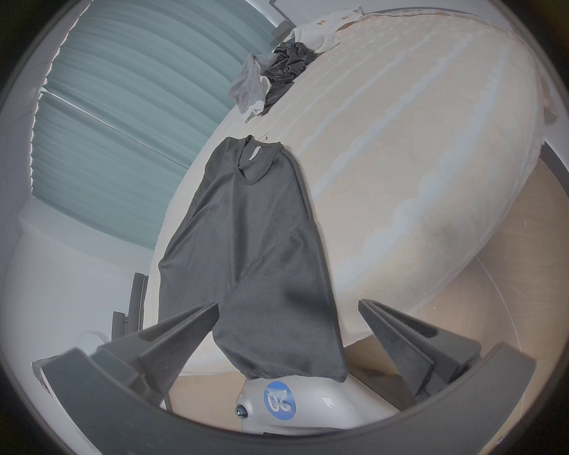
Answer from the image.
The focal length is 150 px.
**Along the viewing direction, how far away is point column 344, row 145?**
Around 5.5 inches.

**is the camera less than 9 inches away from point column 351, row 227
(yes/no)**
Yes.

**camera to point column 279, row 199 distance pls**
Around 6.9 inches.

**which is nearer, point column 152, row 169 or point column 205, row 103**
Point column 205, row 103.

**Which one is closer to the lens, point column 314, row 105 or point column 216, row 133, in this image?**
Point column 314, row 105.

